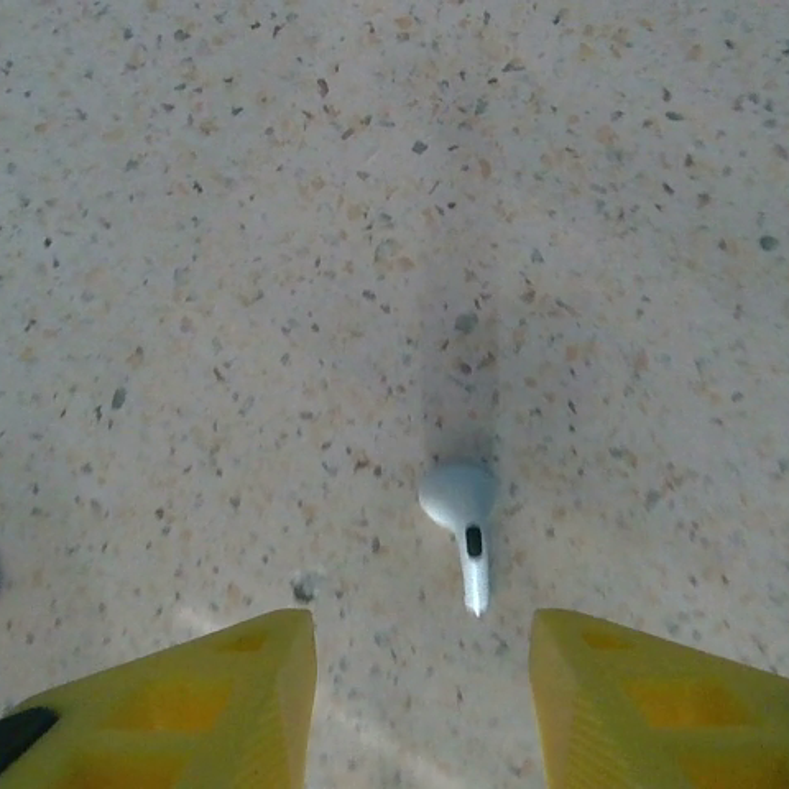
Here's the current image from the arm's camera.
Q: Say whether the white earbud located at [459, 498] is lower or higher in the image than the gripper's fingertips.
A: In the image, the white earbud located at [459, 498] appears higher than the gripper's fingertips.
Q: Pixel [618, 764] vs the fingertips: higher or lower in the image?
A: Pixel [618, 764] is lower in the image.
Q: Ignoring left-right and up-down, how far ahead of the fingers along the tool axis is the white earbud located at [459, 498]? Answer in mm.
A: 44 mm in the pointing direction.
